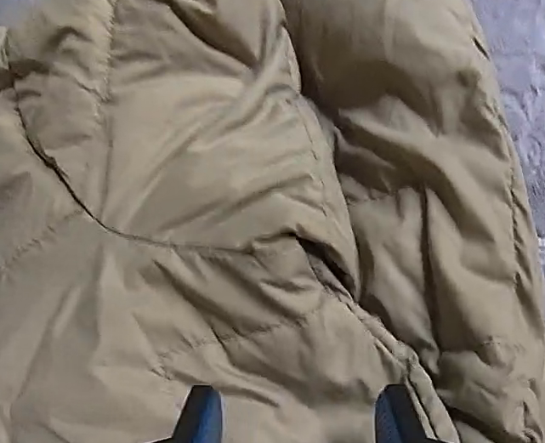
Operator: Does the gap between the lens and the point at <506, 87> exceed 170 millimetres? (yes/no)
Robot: yes
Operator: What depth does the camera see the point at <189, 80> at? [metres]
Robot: around 0.213 metres
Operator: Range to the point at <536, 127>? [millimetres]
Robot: around 222 millimetres
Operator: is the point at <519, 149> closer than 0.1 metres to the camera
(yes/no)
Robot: no
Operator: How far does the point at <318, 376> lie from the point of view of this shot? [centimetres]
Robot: around 15.5 centimetres
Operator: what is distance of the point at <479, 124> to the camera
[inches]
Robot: around 7.1 inches
